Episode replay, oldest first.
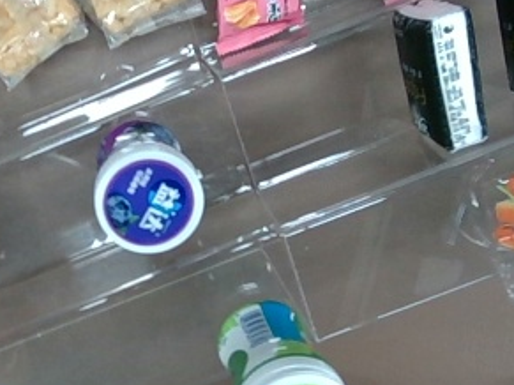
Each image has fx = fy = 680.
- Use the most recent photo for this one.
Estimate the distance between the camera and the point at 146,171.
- 33.3 centimetres
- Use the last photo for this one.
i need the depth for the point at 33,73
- 46.5 centimetres
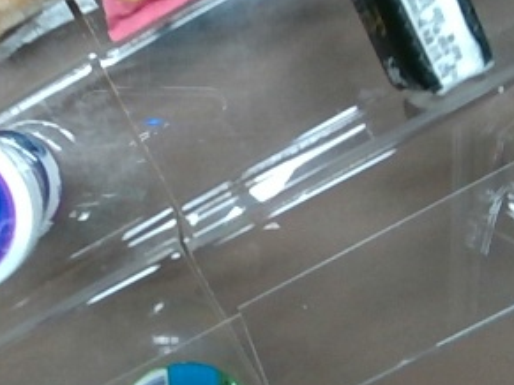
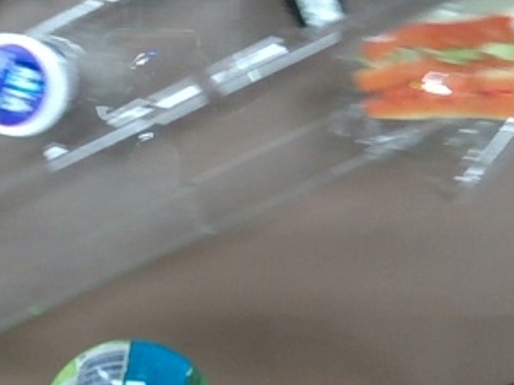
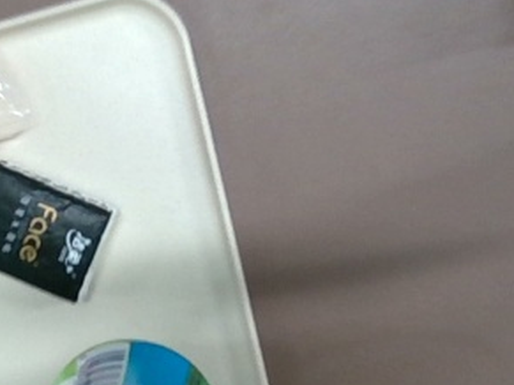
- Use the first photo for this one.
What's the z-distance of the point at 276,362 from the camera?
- 32.3 centimetres
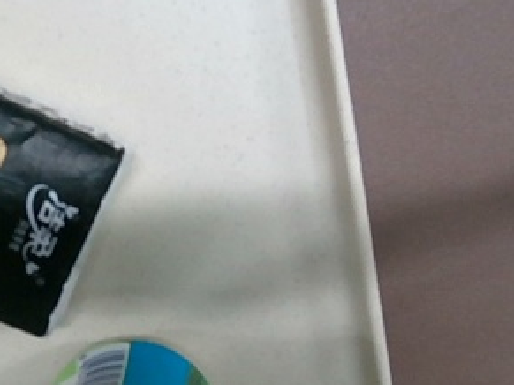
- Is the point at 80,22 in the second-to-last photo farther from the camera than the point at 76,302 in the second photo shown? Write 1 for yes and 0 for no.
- 1
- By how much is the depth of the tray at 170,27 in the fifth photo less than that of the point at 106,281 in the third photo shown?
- 37.5 centimetres
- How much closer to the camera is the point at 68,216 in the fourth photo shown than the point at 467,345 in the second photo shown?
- 7.1 centimetres
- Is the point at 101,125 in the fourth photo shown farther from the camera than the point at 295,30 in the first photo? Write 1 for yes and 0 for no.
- 0
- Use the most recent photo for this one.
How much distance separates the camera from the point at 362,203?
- 19.7 centimetres
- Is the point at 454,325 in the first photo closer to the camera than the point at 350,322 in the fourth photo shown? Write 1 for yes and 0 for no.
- 0
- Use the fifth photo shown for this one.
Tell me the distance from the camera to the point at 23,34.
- 18.2 centimetres
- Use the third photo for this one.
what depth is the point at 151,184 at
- 55.1 centimetres
